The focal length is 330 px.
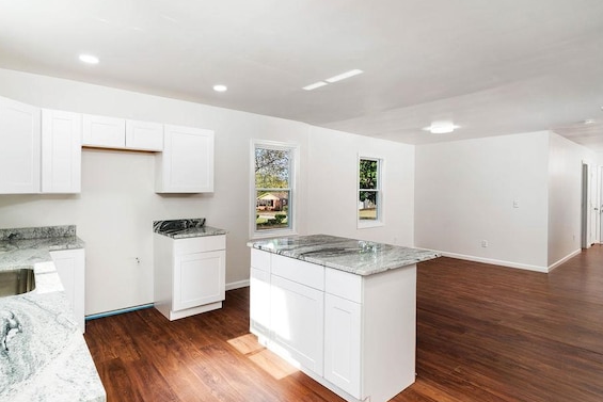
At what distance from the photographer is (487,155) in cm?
642

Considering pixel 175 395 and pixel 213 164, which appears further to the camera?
pixel 213 164

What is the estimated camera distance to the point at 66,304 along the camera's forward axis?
1420mm

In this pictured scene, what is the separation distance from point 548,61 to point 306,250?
247 centimetres

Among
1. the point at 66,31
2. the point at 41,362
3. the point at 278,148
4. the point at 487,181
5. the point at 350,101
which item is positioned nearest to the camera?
the point at 41,362

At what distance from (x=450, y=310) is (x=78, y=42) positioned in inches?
175

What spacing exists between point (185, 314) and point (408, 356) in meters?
2.31

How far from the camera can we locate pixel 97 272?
3.44m

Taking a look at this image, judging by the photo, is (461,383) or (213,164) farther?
(213,164)

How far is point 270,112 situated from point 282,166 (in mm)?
938

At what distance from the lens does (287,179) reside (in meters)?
5.23

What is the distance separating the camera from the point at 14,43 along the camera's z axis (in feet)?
7.71

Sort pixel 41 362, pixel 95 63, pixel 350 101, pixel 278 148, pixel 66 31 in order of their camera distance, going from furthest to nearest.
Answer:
pixel 278 148 → pixel 350 101 → pixel 95 63 → pixel 66 31 → pixel 41 362

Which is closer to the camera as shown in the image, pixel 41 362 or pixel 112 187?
pixel 41 362

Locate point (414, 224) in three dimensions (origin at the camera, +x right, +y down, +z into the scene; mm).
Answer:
(2598, 535, 7726)

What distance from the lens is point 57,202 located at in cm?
317

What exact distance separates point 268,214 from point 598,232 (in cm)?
904

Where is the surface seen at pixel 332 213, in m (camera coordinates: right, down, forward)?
(0.54, 0.22, 5.83)

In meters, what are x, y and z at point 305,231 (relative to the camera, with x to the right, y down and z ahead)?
(0.06, 0.50, 5.40)

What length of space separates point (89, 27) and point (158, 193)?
1997 mm

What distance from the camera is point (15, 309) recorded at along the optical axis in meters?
1.33

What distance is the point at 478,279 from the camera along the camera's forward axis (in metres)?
5.27

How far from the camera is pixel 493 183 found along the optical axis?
20.9ft
